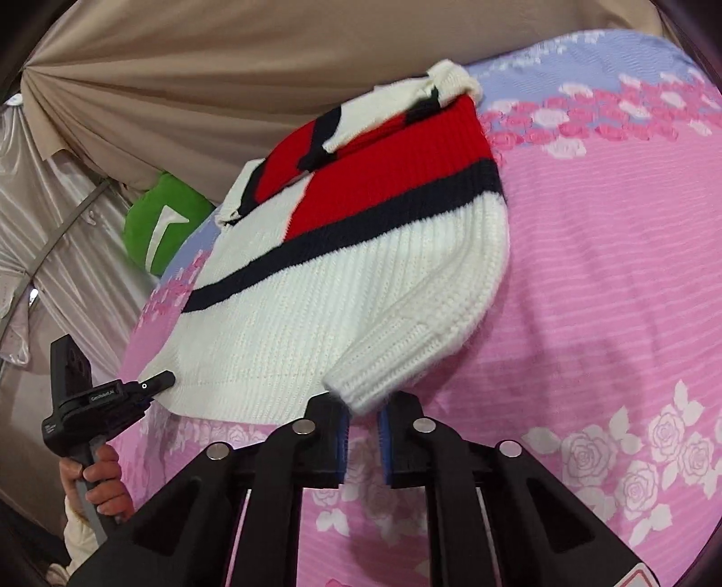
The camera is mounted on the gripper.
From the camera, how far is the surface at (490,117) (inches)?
8.6 inches
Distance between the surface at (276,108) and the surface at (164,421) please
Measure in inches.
24.3 inches
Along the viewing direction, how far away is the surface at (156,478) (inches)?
8.6 inches
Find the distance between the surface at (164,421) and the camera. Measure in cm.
26.8 centimeters
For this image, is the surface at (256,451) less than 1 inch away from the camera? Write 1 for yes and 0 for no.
0
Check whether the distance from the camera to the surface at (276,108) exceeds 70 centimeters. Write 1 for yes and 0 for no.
0
